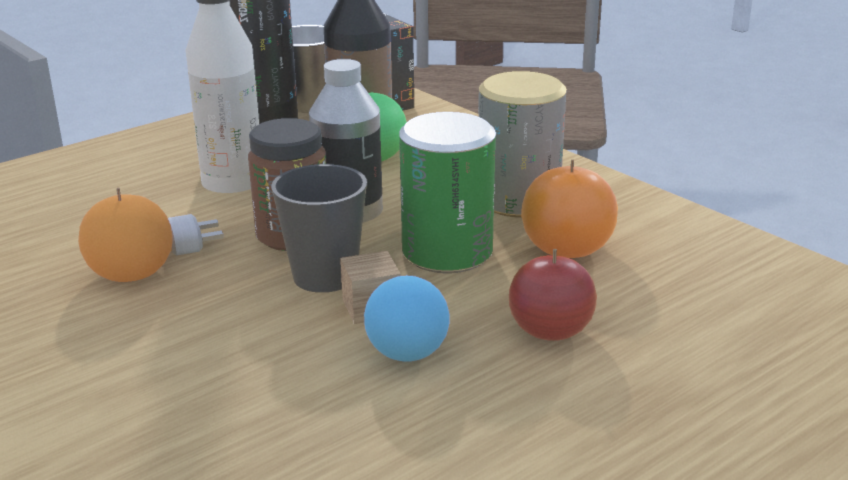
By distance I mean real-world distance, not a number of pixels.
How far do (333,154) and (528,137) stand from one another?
0.535ft

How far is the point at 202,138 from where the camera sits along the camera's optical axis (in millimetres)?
951

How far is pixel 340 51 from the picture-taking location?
1019 millimetres

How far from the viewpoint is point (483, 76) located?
7.810 feet

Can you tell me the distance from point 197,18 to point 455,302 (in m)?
0.345

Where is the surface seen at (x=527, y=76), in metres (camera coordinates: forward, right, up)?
(0.913, 0.089, 0.141)

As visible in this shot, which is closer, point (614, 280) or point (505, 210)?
point (614, 280)

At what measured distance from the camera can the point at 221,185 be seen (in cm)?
96.6

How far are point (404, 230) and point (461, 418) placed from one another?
210mm

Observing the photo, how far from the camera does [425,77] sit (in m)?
2.379

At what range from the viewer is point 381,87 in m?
1.043

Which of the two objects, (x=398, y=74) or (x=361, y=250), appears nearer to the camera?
(x=361, y=250)

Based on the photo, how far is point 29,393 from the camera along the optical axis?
69.9 centimetres

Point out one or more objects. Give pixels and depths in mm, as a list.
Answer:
- cup (320, 223): 773 mm

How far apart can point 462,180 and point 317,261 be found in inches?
4.91

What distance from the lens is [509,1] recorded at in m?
2.354

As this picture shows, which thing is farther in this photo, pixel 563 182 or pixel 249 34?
pixel 249 34

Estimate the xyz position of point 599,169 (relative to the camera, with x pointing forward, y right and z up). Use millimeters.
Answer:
(1006, 167, 67)
